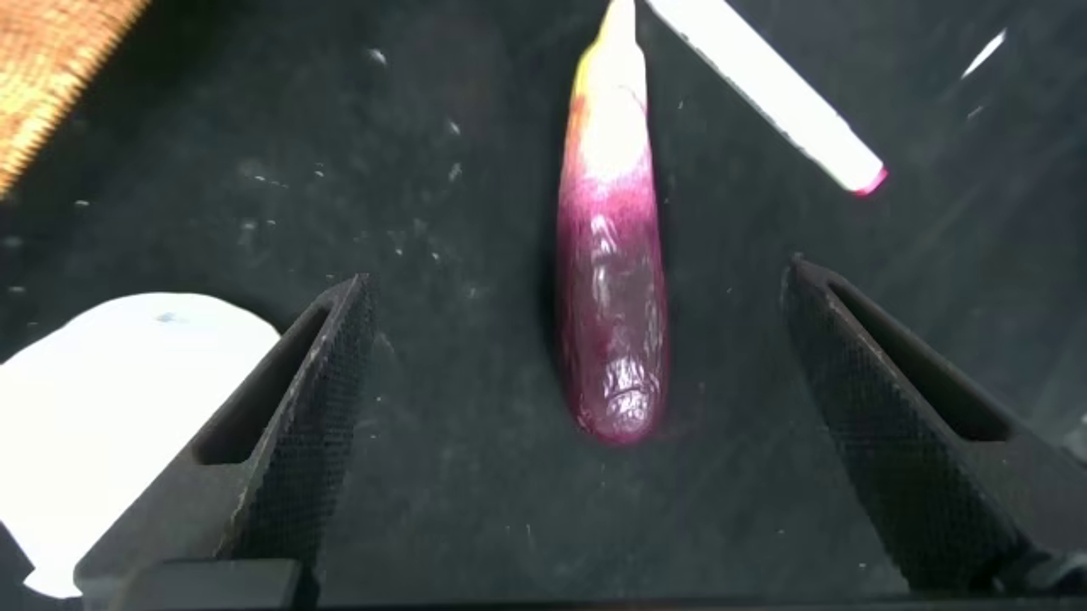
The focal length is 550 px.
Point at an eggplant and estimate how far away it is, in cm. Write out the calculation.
Location: (615, 291)
Opposite edges: (557, 224), (657, 220)
Size in the image = √((657 - 557)² + (224 - 220)²) = 100 px
Physical size ≈ 3.6 cm
Distance = focal length × physical size / size in the image = 550 × 3.6 / 100 = 19.8 cm
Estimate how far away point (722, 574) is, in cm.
26.8
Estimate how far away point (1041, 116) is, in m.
0.252
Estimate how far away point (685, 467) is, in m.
0.252
